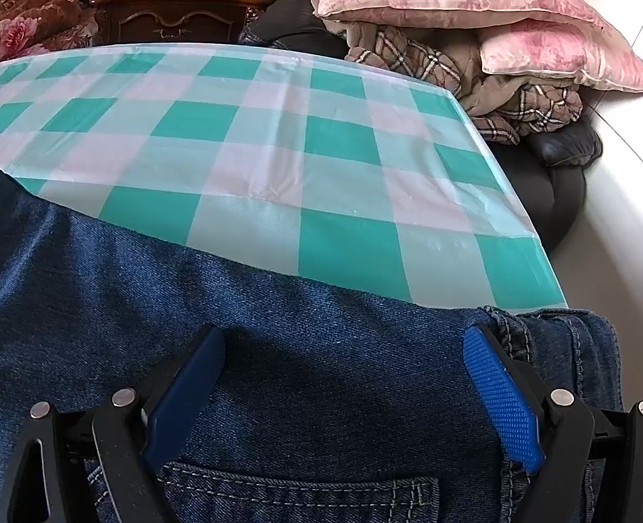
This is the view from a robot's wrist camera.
Find which of pixel (612, 76) and the wooden nightstand near (180, 12) lies farther from the camera.
the wooden nightstand near (180, 12)
How distant is the point near (556, 332) from the wooden nightstand near (180, 12)?
approximately 41.5 inches
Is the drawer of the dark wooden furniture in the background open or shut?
Shut
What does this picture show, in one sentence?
Two black grippers with blue pads are at a piece of dark blue denim on a table with a green-and-white checked cover, with pink cushions and a plaid fabric on dark seating behind it.
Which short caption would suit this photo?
Grippers handling denim at a checked table
